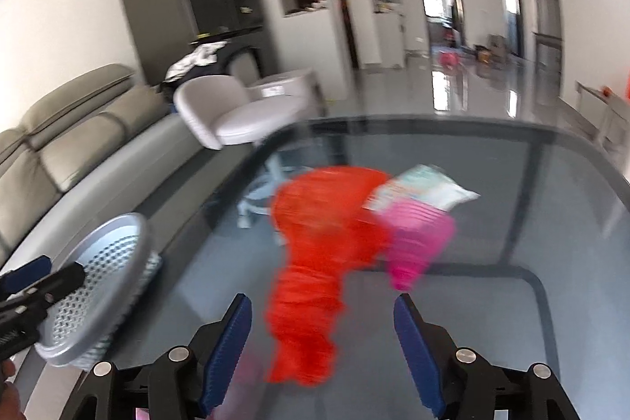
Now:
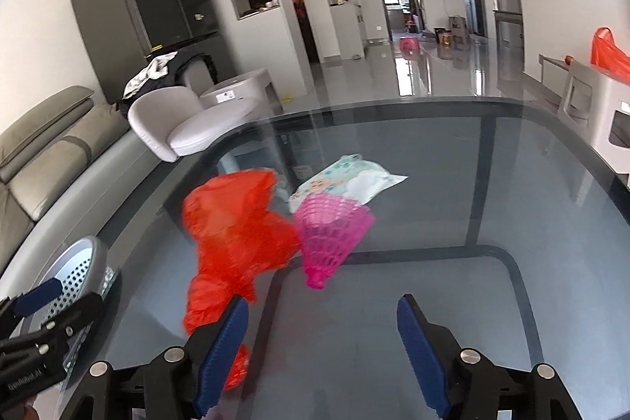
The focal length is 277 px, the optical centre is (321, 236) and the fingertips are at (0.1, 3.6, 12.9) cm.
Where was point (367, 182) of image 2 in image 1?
[445, 193]
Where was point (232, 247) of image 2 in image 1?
[337, 240]
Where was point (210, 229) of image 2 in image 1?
[316, 219]
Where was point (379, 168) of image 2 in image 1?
[451, 181]
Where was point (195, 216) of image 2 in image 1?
[296, 205]
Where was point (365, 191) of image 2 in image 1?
[443, 201]
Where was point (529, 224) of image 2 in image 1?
[560, 251]
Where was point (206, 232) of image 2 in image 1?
[310, 222]
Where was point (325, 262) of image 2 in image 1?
[411, 265]
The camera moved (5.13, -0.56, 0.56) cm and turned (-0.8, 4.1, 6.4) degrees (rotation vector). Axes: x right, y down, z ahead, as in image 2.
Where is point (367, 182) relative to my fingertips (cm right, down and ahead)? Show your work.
Match in image 1: (445, 193)
Lens distortion: too large to triangulate
Estimated depth ≈ 24.9 cm
Right of the camera ≈ 4.2 cm
Down from the camera ≈ -5.1 cm
Offset = (right, down, depth) − fingertips = (4.2, -5.1, 24.9) − (0.1, 3.6, 12.9) = (4.1, -8.7, 12.0) cm
Would the fingertips close on that exact spot? no
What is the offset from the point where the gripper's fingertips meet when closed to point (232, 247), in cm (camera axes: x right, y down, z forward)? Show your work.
Match in image 1: (337, 240)
Lens distortion: small
With the camera's turn undone = (337, 240) rotated by (0.8, -4.1, -6.4) degrees = (317, 235)
Parallax in x = 317 − 232 = 85 px
Pixels from centre = 317 − 321 = -4 px
Depth = (focal length × move right − pixels from centre × move ahead) / parallax = (277 × 5.13 − (-4) × 0.56) / 85 = (1421.01 − (-2.24)) / 85 = 1423.25 / 85 = 16.7 cm
Right of the camera ≈ -5.6 cm
Down from the camera ≈ 0.6 cm
Offset = (right, down, depth) − fingertips = (-5.6, 0.6, 16.7) − (0.1, 3.6, 12.9) = (-5.7, -3.0, 3.8) cm
Would the fingertips close on that exact spot? no
